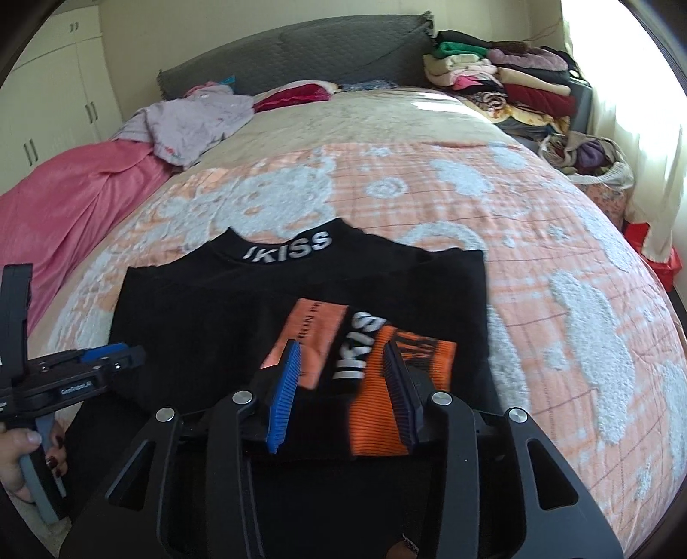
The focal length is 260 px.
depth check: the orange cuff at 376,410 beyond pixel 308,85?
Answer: no
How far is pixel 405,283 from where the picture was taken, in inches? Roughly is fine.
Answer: Somewhere near 8 in.
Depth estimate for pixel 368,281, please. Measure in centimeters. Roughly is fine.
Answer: About 22 cm.
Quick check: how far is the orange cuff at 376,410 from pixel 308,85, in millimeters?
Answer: Around 1543 mm, point to point.
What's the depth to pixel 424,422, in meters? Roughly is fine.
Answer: I'd say 0.07 m.
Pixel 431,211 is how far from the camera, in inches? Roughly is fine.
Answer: Maybe 12 in.
